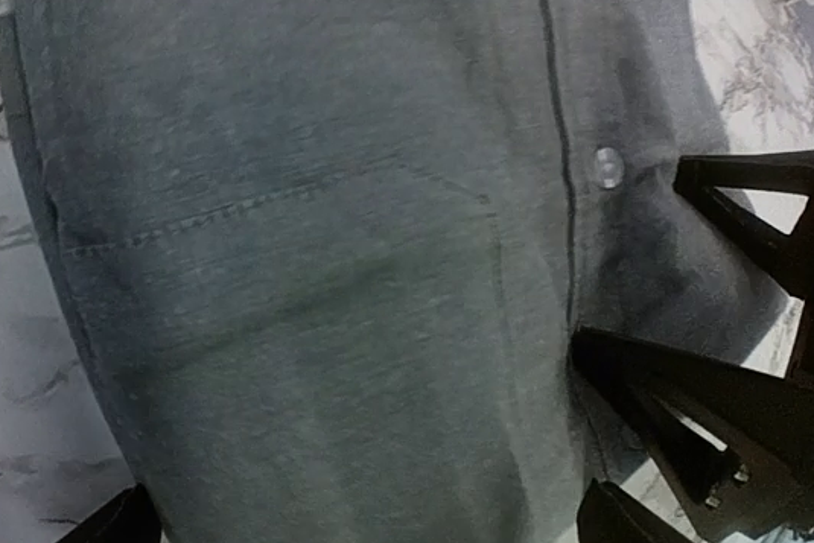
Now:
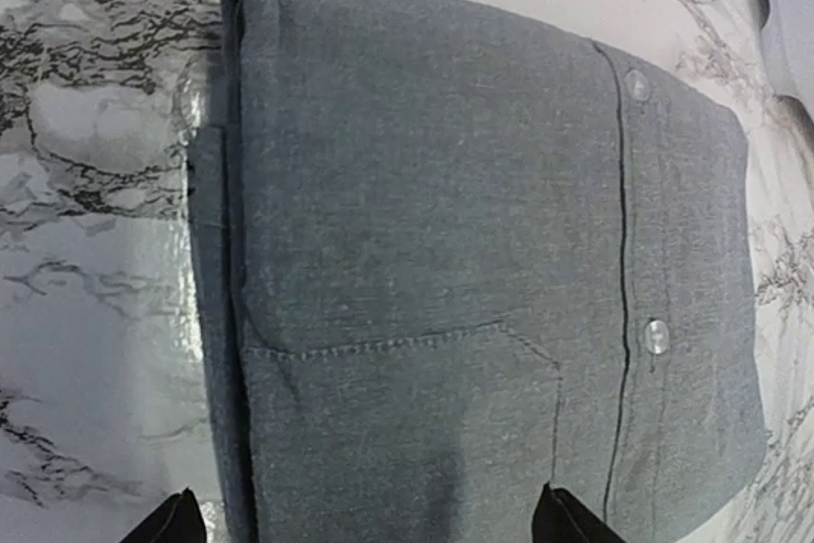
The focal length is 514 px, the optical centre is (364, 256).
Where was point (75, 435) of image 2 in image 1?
out of view
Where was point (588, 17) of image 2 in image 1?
out of view
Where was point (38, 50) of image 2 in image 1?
out of view
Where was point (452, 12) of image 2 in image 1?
out of view
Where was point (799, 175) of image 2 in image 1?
out of view
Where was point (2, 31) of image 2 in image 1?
out of view
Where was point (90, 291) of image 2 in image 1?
out of view
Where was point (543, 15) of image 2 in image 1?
out of view
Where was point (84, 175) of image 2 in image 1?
out of view
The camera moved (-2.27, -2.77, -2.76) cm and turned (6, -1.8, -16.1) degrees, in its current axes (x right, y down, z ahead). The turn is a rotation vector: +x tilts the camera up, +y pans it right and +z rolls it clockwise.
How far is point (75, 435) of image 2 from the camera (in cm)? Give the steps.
Same point in image 1: out of view, so can't triangulate
Depth ≈ 11.1 cm
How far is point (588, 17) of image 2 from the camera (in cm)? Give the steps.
Same point in image 1: out of view, so can't triangulate
Depth ≈ 19.6 cm
